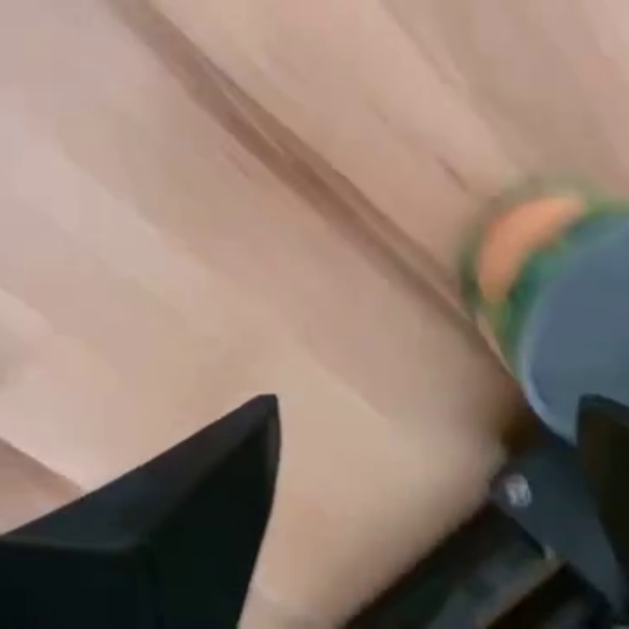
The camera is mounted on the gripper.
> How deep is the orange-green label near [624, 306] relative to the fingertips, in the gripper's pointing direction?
Around 1.8 inches.
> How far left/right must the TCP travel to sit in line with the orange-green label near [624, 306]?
2.1 inches to the right.
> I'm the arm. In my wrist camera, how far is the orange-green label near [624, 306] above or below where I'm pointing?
0.2 inches up.
